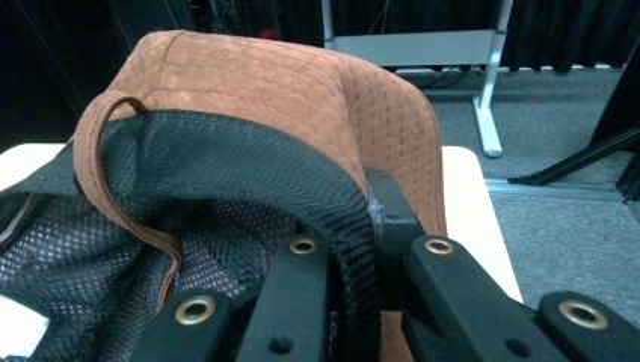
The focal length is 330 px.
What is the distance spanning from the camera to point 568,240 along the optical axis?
3.356 feet

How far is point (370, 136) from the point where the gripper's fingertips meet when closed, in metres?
0.041

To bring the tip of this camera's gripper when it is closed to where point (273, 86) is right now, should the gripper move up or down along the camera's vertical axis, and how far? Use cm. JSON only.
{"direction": "up", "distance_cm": 3.6}

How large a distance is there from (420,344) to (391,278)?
0.018 m

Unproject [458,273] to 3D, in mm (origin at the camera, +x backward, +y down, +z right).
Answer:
(-63, 18, 27)

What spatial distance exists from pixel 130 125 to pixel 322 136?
5.6 cm

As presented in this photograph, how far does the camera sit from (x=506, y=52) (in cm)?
188.3

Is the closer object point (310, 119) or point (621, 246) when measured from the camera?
point (310, 119)

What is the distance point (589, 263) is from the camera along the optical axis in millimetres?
957

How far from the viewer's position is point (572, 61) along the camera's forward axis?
1832 mm

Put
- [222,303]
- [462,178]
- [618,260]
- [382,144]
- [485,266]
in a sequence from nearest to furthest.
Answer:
[222,303], [382,144], [485,266], [462,178], [618,260]

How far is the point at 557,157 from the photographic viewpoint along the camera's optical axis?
1.328 meters

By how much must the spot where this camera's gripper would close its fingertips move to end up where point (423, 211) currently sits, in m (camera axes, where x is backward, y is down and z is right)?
(-0.041, 0.008, 0.040)

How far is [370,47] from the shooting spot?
158.3 centimetres

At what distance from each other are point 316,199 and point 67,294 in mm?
82

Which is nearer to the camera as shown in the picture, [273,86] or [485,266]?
[273,86]

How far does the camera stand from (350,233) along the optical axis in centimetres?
7.5

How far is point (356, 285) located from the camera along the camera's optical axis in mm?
72

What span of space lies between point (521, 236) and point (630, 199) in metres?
0.411

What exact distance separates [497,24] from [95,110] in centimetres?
165.2

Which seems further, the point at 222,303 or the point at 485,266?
the point at 485,266

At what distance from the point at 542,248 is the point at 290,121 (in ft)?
3.857

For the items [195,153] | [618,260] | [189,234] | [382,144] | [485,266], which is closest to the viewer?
[195,153]

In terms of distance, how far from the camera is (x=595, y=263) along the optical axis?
0.955 m

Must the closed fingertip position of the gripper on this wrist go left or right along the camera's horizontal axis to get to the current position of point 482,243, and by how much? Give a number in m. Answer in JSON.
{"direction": "right", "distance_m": 0.158}

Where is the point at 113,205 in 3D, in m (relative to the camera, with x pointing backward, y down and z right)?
(-0.088, 0.007, -0.055)

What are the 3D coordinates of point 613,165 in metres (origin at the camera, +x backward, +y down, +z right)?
(-1.228, -0.059, 1.109)
